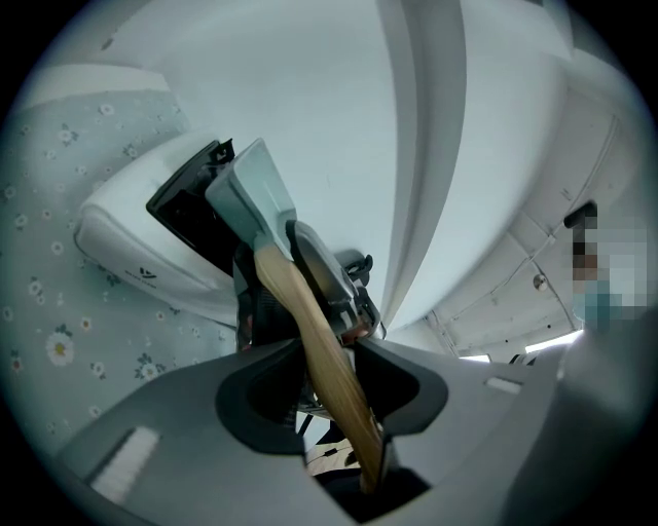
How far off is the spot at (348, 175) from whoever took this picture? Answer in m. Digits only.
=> 0.51
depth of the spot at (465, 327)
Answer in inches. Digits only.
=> 106
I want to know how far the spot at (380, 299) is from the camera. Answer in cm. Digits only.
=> 174
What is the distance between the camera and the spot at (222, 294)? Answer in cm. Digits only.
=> 13
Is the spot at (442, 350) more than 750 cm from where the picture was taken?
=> nope
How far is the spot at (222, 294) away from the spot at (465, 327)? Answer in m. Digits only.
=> 4.33
